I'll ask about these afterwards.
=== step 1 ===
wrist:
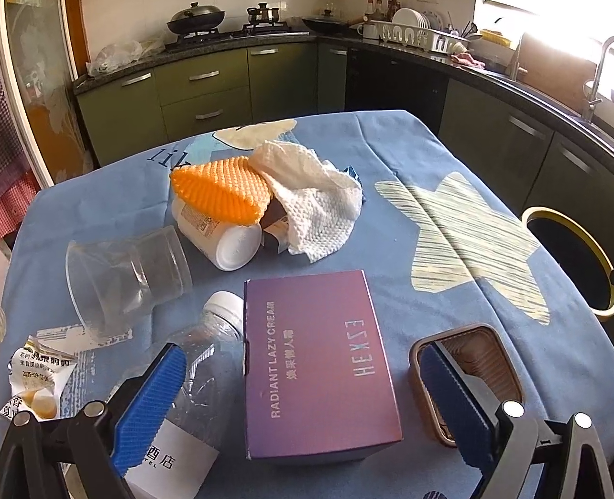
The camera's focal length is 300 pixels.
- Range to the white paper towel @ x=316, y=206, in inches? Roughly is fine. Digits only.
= 9
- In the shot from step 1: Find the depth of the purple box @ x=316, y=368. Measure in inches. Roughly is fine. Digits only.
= 4
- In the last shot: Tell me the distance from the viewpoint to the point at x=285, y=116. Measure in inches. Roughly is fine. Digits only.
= 61
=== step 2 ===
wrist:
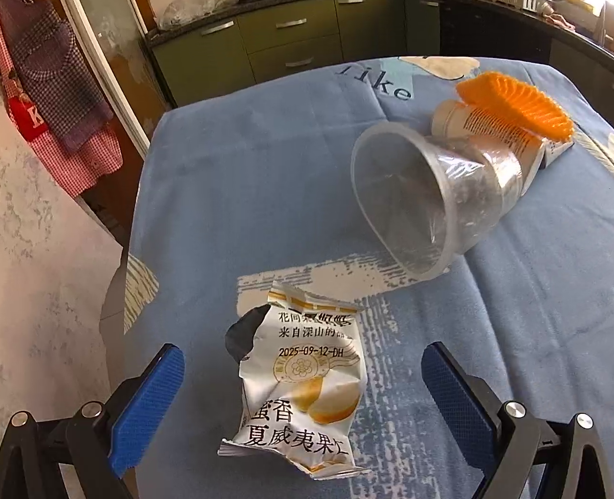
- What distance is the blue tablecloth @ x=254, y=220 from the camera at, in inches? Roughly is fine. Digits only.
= 8
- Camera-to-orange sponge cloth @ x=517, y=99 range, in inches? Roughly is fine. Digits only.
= 5
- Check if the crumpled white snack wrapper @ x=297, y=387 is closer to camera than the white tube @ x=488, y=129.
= Yep
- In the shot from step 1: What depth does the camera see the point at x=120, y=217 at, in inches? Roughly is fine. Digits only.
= 11
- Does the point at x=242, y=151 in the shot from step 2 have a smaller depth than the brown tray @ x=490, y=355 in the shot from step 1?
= Nope
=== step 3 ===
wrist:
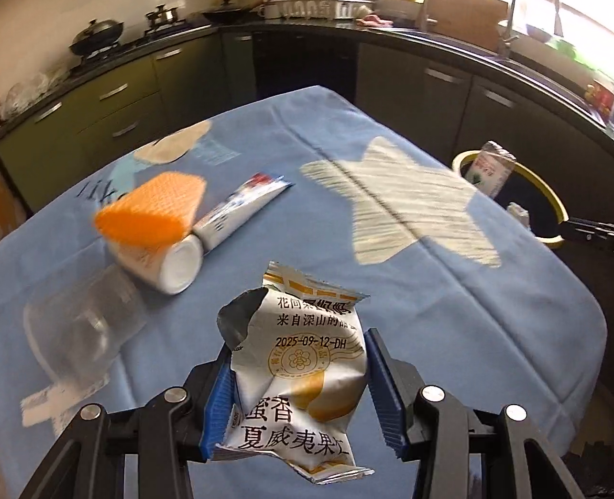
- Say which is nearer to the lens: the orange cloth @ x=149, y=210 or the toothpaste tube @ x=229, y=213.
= orange cloth
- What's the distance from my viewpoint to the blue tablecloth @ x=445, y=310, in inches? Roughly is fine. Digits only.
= 8
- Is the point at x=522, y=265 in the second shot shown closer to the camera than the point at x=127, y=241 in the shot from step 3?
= Yep
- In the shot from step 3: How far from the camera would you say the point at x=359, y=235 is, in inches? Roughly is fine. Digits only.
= 10
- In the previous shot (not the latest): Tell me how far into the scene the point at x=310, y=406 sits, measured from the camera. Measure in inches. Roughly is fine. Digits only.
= 4
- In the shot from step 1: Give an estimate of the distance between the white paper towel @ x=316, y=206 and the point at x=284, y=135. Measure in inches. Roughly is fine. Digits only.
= 7
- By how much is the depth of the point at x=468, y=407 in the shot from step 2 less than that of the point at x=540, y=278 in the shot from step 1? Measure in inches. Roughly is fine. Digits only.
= 6
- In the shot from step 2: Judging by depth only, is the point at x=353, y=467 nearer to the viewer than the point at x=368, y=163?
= Yep
